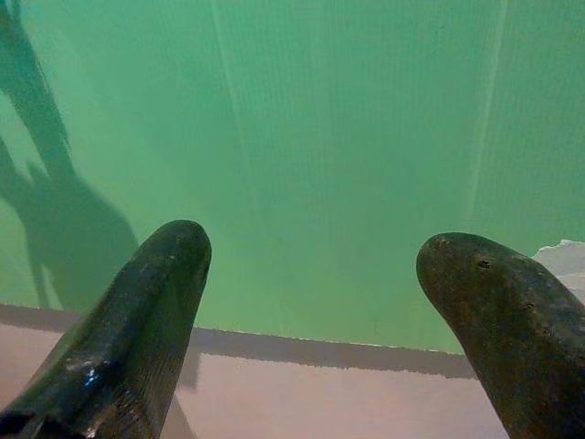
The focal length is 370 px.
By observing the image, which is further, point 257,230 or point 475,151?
point 257,230

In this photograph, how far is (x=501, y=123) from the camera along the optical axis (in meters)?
0.183

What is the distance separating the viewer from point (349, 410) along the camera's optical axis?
1.204 ft

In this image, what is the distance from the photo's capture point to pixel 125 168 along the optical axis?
0.823ft

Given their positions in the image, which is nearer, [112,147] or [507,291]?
[507,291]

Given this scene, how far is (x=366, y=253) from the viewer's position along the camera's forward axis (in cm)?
24.1

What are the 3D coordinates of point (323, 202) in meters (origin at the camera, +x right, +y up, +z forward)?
(0.018, 0.008, 0.228)

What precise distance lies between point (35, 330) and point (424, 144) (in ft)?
1.540

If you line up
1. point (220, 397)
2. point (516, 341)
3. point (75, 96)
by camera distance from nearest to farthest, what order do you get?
point (516, 341) → point (75, 96) → point (220, 397)

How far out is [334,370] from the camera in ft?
1.103

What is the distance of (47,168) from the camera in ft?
0.882

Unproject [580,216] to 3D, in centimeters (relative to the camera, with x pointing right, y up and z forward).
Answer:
(15.6, -0.1, 19.9)

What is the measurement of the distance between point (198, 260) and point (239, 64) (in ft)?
0.464

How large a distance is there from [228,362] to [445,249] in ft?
1.076

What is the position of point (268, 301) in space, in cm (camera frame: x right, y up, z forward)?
(-2.0, -6.7, 28.6)

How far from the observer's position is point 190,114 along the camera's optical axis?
0.714 ft

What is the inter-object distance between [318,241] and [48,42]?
0.201 metres

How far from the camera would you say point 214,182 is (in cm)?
23.9

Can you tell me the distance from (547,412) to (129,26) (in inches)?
9.15

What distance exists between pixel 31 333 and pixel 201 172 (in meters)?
0.357

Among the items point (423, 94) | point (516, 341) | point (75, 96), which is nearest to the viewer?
point (516, 341)

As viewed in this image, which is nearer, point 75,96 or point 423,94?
point 423,94

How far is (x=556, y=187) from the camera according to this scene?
19.4 cm
